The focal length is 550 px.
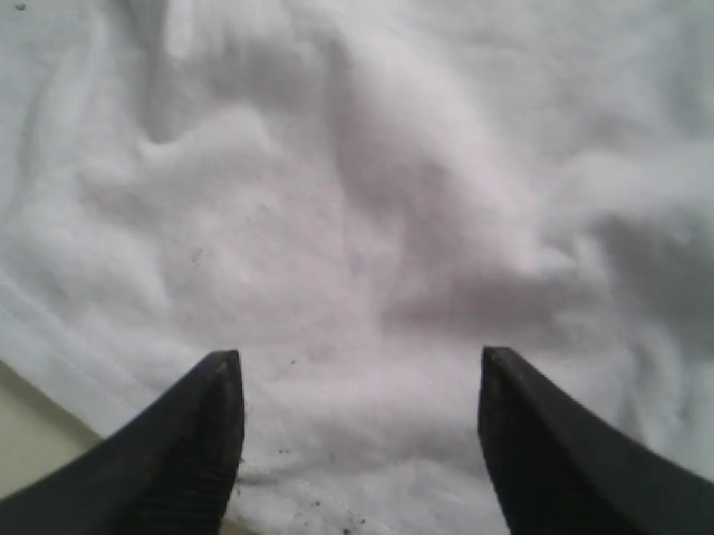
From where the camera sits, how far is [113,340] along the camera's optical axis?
169 mm

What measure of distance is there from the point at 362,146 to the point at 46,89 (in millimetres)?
104

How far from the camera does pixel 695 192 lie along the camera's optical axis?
6.87 inches

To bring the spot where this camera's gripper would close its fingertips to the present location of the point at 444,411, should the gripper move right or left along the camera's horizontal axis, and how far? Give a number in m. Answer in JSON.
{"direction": "right", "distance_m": 0.025}

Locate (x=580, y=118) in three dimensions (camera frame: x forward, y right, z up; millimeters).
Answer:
(179, 73, 40)

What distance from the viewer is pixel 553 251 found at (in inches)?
6.64

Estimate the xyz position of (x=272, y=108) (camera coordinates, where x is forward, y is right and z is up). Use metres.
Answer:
(0.175, -0.026, 0.043)

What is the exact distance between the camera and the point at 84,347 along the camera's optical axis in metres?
0.17

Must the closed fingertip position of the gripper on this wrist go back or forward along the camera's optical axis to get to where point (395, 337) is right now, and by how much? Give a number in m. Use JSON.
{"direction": "forward", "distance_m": 0.049}

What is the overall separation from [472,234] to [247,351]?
0.254 ft

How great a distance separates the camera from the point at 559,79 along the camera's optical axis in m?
0.18

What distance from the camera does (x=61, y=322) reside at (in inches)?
6.67

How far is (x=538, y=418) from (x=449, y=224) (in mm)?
88

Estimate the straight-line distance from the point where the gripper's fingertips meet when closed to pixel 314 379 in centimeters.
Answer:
5.0

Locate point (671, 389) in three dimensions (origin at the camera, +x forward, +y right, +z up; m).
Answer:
(0.168, 0.096, -0.045)

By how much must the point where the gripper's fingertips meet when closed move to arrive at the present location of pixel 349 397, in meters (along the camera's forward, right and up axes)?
(0.047, -0.003, -0.015)

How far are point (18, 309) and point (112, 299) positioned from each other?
28 mm

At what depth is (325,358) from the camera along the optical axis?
16.8cm

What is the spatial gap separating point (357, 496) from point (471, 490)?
0.03 metres

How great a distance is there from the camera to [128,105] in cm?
17.8

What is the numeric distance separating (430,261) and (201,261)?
71 mm

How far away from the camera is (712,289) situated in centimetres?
16.9
